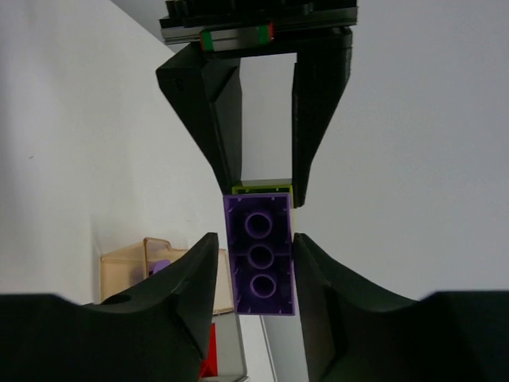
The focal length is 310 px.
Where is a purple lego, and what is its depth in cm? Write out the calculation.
Pixel: (258, 230)
Edges: (257, 194), (261, 313)
Size in the image = √((261 − 257)² + (313 − 194)²) = 119 px
Physical size ≈ 6.2 cm
Depth = focal length × physical size ÷ size in the image = 310 × 6.2 ÷ 119 = 16.2 cm
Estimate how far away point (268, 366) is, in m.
0.585
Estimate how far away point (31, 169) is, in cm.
28.0
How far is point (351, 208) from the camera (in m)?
0.616
